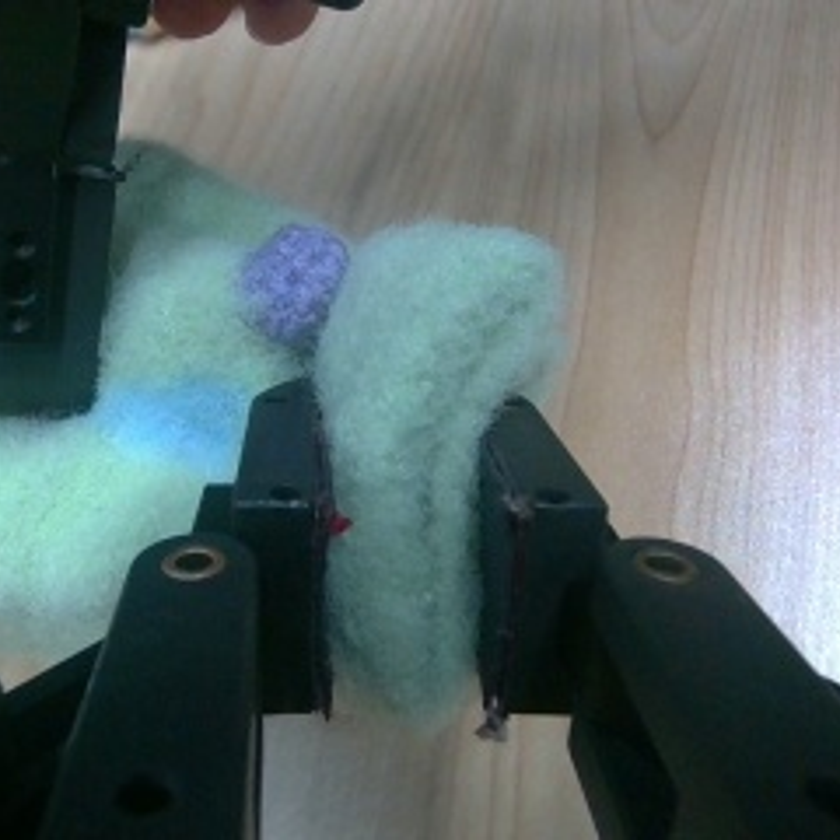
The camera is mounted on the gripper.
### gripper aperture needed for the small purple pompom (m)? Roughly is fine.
0.01 m

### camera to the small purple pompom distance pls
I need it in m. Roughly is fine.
0.09 m

